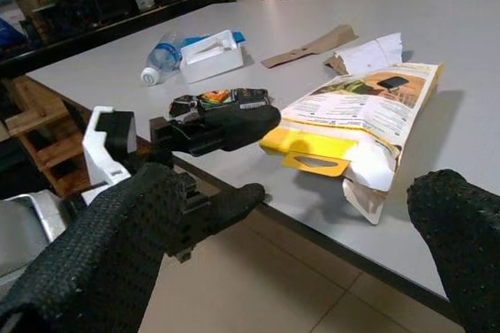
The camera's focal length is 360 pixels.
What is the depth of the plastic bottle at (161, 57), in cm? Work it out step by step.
Real size ≈ 5.6 cm
Opposite edges: (152, 50), (177, 69)
Size in pixels = √((177 − 152)² + (69 − 50)²) = 31 px
Distance from the camera = focal length × real size ÷ size in pixels = 360 × 5.6 ÷ 31 = 65.0 cm
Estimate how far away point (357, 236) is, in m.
0.23
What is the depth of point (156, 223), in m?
0.08
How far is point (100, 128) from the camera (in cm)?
23.6
